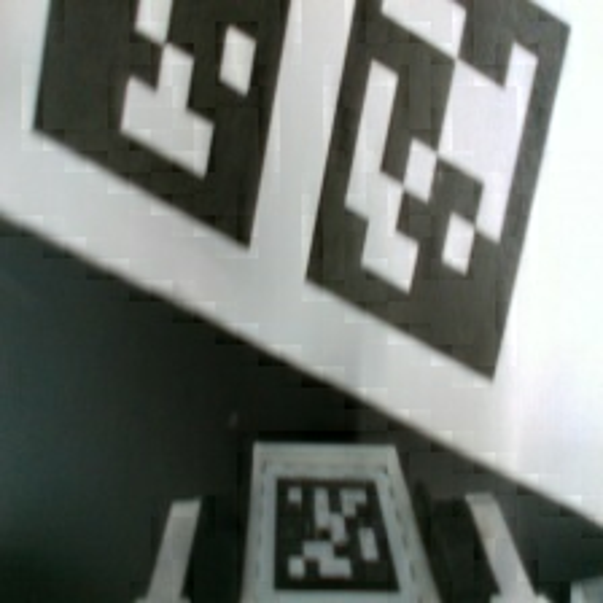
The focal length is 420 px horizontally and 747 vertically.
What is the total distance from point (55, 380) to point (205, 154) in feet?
0.150

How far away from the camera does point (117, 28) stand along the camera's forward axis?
9.2cm

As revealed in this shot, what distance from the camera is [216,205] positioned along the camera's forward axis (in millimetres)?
97

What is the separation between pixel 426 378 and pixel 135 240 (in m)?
0.071

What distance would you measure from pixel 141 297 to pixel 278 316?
31 millimetres

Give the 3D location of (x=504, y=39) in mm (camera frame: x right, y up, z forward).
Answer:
(46, 33, 98)

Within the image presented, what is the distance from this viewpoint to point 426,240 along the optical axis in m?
0.101

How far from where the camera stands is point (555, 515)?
110 millimetres

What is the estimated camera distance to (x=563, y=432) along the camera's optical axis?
108 millimetres

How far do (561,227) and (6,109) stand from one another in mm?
127

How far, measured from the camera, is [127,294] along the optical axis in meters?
0.097

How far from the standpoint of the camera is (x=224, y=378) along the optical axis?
0.331 ft

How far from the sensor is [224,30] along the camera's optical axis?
9.3cm

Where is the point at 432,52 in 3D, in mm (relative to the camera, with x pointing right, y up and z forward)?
(29, 31, 97)

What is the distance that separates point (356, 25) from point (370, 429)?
0.053 meters

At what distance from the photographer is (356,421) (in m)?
0.104

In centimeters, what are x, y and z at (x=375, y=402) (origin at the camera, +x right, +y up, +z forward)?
(1.7, -1.5, 10.4)

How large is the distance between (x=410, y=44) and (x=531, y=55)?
0.094 ft
